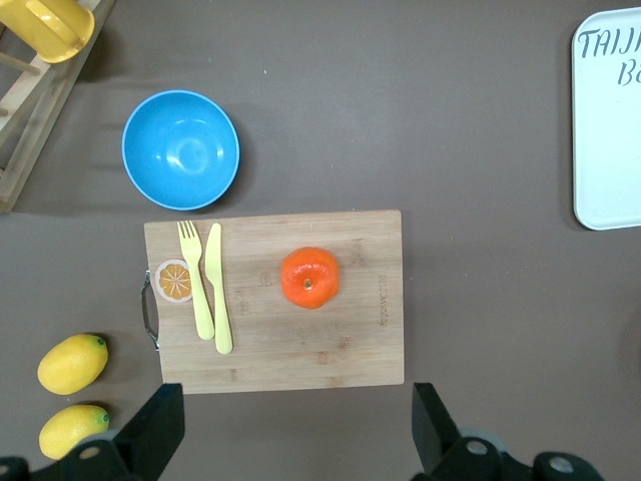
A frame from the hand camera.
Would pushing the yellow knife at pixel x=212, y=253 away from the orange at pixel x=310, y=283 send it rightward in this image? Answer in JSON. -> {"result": "no"}
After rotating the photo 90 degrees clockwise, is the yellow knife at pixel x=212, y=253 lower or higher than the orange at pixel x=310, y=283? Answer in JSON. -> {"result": "higher"}
